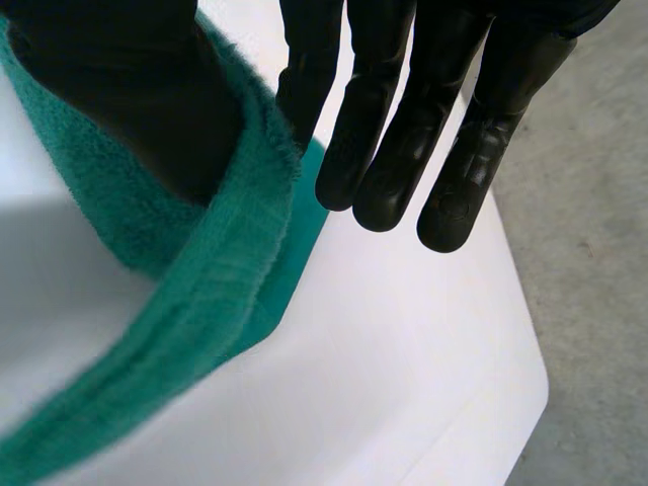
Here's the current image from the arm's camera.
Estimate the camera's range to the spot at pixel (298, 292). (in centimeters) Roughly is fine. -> Approx. 34 cm
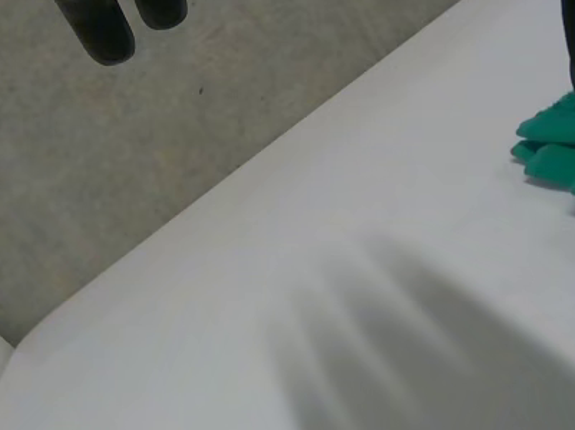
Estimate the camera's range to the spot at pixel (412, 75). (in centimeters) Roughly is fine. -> Approx. 57 cm
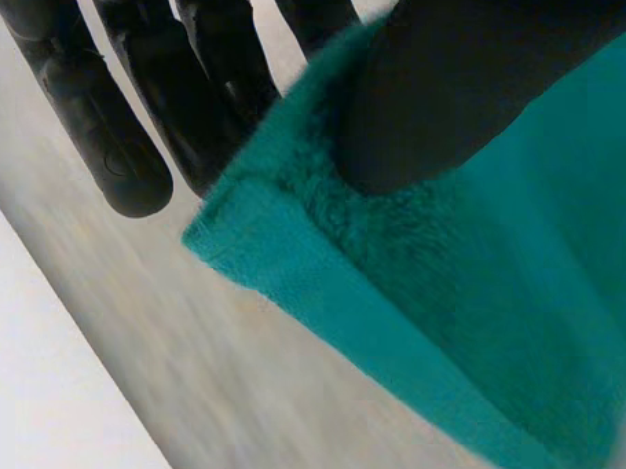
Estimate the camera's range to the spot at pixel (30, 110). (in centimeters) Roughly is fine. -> Approx. 67 cm
